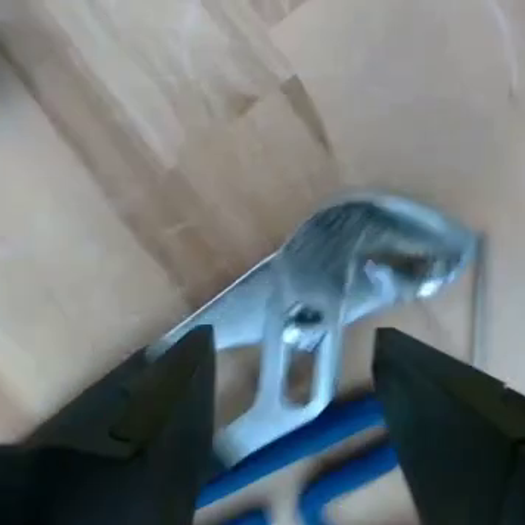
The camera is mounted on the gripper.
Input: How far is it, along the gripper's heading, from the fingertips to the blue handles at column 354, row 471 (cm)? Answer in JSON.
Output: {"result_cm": 2.3}
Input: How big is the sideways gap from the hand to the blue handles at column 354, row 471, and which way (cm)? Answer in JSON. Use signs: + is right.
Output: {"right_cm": 2.2}
